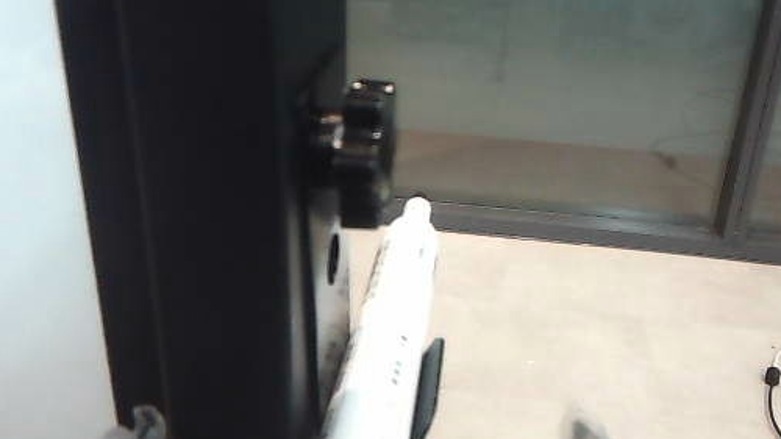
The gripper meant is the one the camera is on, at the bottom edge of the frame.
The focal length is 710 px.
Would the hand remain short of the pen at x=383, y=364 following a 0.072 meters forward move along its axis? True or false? False.
